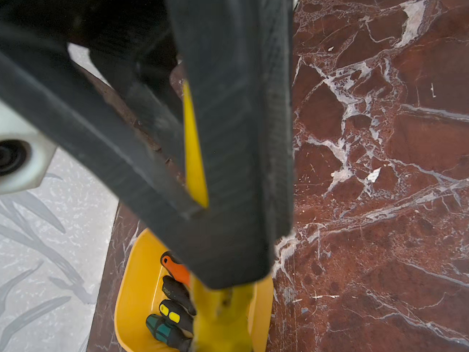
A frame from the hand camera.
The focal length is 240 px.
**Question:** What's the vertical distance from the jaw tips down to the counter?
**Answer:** Roughly 20.5 cm

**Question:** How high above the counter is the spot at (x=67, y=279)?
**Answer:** Roughly 5.6 cm

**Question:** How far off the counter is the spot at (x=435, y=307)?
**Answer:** Roughly 0.0 cm

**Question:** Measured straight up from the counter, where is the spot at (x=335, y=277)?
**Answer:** Roughly 0.0 cm

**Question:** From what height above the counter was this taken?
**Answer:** Roughly 29.0 cm

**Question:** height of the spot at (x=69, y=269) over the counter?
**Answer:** Roughly 5.6 cm

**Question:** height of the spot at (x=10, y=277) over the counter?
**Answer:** Roughly 15.7 cm

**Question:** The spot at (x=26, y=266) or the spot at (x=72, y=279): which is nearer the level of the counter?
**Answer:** The spot at (x=72, y=279)

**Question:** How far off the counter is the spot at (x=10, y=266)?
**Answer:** Roughly 16.2 cm

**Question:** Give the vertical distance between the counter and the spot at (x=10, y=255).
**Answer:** Roughly 16.8 cm

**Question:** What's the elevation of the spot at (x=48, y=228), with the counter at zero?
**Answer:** Roughly 11.9 cm

